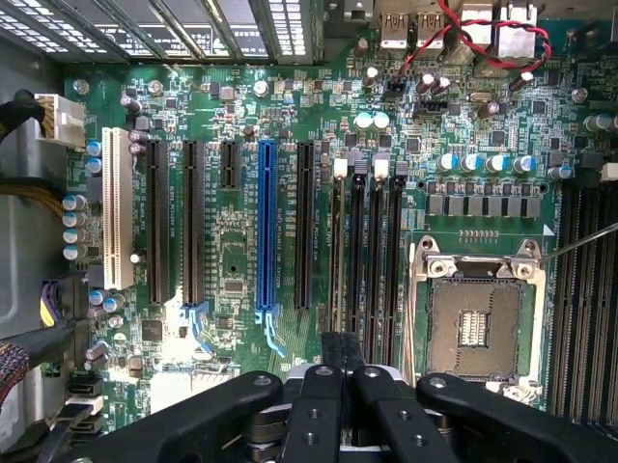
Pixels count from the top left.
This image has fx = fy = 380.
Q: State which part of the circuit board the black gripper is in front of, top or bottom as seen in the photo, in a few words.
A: the bottom of the board
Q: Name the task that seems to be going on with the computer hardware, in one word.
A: assembly
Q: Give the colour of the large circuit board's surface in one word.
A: green
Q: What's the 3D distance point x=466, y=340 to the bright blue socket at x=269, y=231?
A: Straight line: 12.5 cm.
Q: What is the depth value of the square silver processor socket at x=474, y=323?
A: The depth is 21.1 cm.
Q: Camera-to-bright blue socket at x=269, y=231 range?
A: It's about 20.5 cm away.
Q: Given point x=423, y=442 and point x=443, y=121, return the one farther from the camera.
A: It would be point x=443, y=121.
